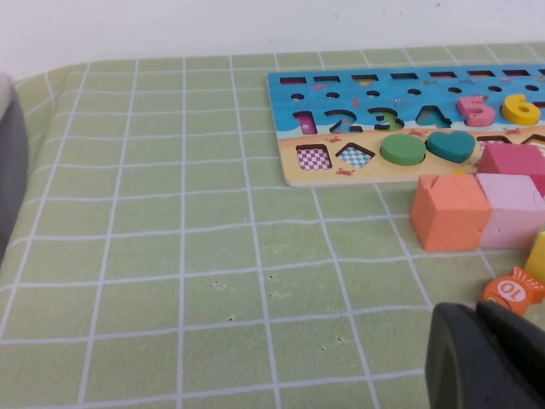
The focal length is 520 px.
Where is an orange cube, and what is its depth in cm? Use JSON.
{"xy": [451, 210], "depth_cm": 30.7}
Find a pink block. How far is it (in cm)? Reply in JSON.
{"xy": [517, 219], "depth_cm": 31.5}
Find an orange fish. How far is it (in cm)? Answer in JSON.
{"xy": [517, 290], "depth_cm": 29.0}
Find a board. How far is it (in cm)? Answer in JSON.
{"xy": [351, 125], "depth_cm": 43.7}
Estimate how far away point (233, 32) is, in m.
0.55
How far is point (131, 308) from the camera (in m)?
0.29
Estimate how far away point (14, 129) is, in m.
0.52
